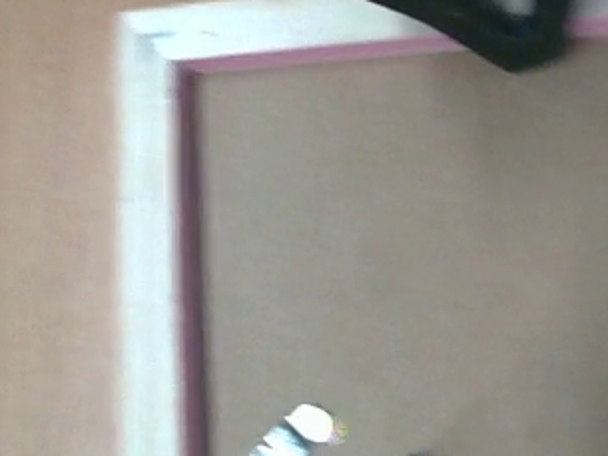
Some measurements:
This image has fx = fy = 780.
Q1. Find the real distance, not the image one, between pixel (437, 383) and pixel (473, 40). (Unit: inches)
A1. 3.2 in

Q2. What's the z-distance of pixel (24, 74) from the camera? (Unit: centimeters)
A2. 22.7 cm

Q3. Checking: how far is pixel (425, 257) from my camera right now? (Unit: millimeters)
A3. 192 mm

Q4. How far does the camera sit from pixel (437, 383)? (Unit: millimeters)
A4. 187 mm

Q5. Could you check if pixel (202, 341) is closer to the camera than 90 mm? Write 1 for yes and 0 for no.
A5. 0

